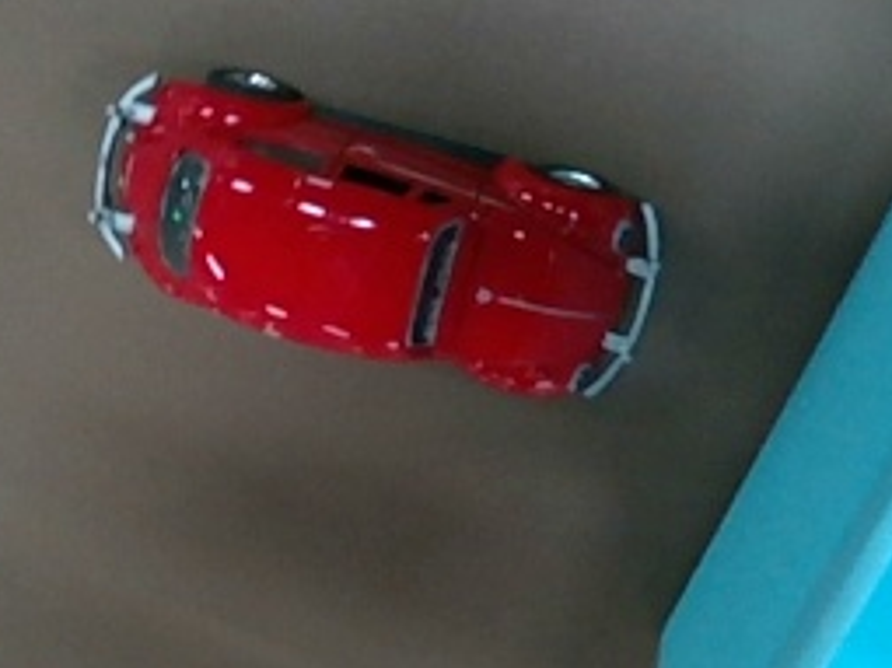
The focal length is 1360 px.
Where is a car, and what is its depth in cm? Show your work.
Position in the image: (316, 222)
Opposite edges: (99, 152), (645, 317)
Apparent size = sqrt((645 - 99)**2 + (317 - 152)**2) = 570 px
Actual size ~ 11.8 cm
Distance = focal length * actual size / apparent size = 1360 * 11.8 / 570 = 28.2 cm
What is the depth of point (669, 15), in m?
0.270
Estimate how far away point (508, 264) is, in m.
0.263
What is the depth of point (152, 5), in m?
0.281
